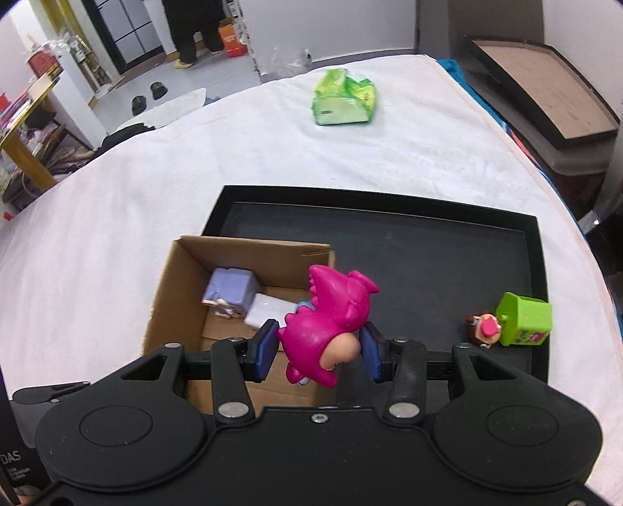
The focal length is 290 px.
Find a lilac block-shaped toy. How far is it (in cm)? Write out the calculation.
Position in the image: (232, 289)
Edges: (208, 282), (252, 300)
Apparent span = sqrt((252 - 208)**2 + (300 - 282)**2) = 48 px
Actual span ~ 5.0 cm
Depth = focal length * actual span / apparent span = 290 * 5.0 / 48 = 30.2 cm
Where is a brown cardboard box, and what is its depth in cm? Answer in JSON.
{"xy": [280, 264], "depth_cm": 27.1}
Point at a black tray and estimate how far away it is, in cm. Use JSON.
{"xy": [442, 262], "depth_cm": 32.0}
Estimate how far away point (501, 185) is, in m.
0.362
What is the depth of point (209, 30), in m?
1.561
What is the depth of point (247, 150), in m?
0.474
